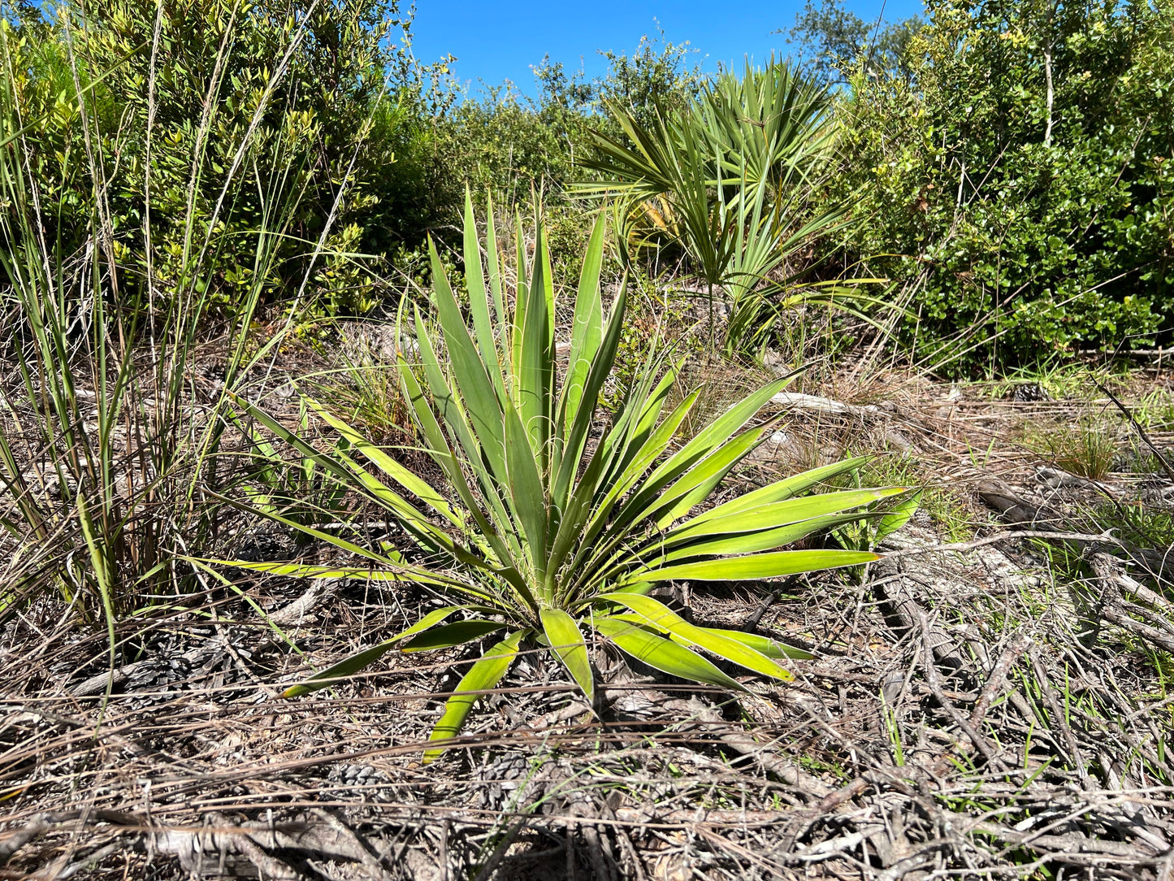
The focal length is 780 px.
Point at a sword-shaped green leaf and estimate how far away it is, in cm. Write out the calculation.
Position in the image: (761, 565)
Edges: (638, 577), (878, 556)
Span in pixels = sqrt((878 - 638)^2 + (577 - 556)^2) = 241 px
Actual span ≈ 27.4 cm
Distance = focal length * actual span / span in pixels = 780 * 27.4 / 241 = 88.7 cm
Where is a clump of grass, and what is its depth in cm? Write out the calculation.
Position in the image: (1076, 444)
Edges: (1021, 437), (1116, 450)
Span in pixels = sqrt((1116 - 1021)^2 + (450 - 437)^2) = 96 px
Actual span ≈ 17.3 cm
Distance = focal length * actual span / span in pixels = 780 * 17.3 / 96 = 140.6 cm
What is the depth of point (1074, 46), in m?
1.941
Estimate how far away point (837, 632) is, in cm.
101.5
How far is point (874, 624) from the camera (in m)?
1.023
